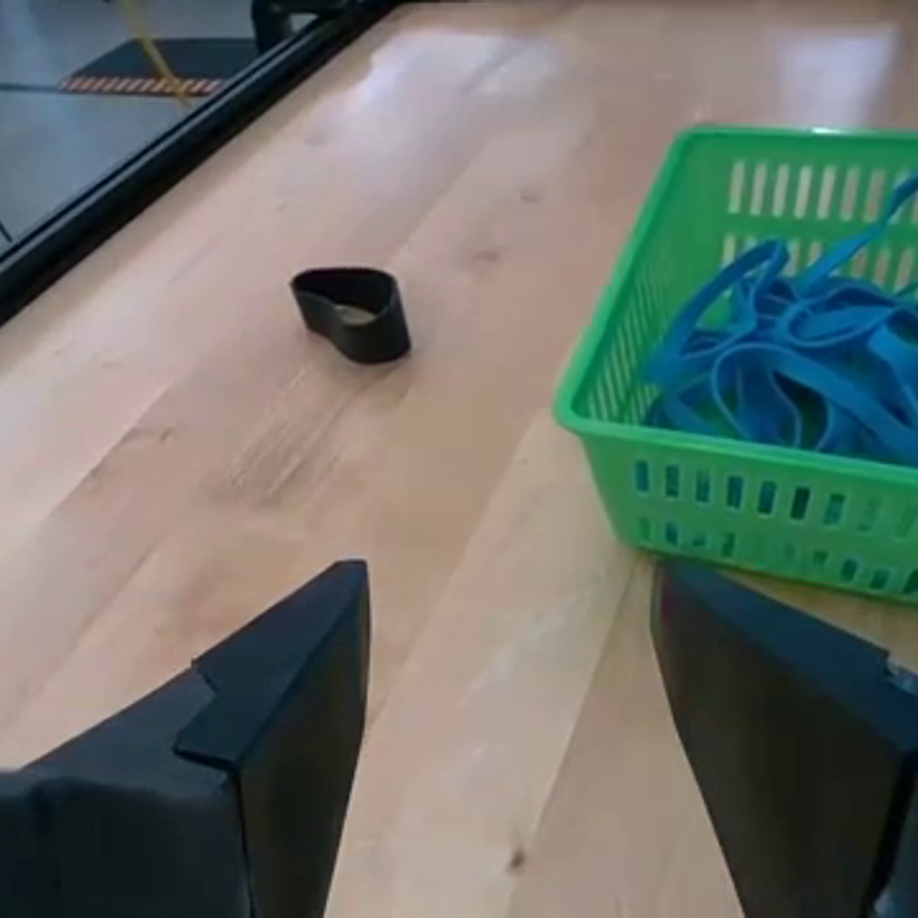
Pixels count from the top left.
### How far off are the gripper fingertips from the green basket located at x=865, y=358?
0.158 m.

